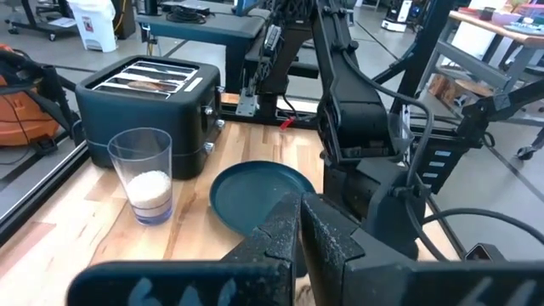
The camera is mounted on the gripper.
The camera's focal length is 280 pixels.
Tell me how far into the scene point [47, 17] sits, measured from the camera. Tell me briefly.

Maybe 436.1 cm.

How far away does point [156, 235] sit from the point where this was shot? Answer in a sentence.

The camera is 44.2 cm from point [156, 235].

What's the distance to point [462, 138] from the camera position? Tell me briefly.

81.3 cm.

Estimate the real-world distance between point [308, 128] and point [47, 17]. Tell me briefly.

Around 558.8 cm.

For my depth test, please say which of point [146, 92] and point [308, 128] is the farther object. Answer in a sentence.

Point [308, 128] is the farther one.

